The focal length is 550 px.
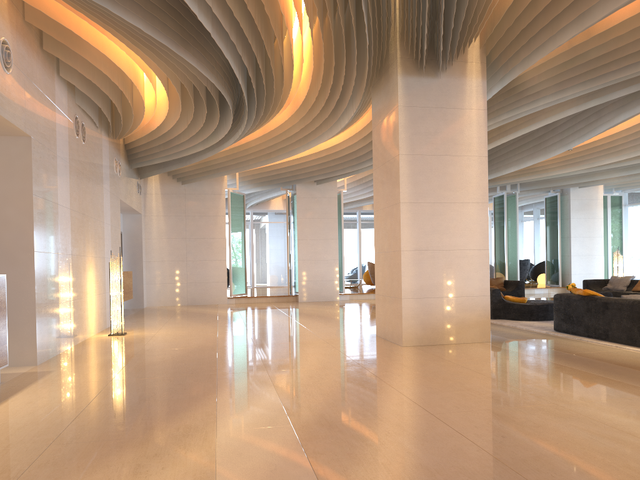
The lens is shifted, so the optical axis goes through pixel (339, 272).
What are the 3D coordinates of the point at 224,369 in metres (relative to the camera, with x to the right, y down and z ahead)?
(-1.22, 1.03, 5.87)

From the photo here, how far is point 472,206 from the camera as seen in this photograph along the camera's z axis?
7408 mm

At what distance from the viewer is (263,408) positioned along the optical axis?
13.8ft

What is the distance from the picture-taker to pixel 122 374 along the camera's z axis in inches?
225

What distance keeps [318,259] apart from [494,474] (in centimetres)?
1404

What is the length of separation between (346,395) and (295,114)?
741 cm

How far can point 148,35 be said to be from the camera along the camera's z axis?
237 inches

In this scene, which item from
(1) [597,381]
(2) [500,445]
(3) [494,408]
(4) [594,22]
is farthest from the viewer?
(4) [594,22]

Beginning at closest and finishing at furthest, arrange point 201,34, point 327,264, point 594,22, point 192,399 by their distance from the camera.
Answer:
point 192,399, point 594,22, point 201,34, point 327,264

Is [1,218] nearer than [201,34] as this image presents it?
Yes

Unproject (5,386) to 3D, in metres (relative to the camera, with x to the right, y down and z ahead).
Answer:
(-3.12, 1.07, 5.19)

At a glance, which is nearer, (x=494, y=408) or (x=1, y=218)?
(x=494, y=408)

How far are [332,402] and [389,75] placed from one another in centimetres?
492

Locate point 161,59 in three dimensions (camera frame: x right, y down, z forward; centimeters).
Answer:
(-229, -274, 713)

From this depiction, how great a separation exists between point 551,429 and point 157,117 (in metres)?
9.93

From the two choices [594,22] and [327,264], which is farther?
[327,264]

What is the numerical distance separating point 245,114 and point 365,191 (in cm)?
1047

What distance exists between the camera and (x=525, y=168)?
1603 centimetres

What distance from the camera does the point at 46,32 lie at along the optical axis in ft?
21.1

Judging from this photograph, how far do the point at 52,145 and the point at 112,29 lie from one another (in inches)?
64.8

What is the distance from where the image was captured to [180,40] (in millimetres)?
6240

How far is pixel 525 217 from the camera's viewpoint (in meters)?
26.1

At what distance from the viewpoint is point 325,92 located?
29.3 feet
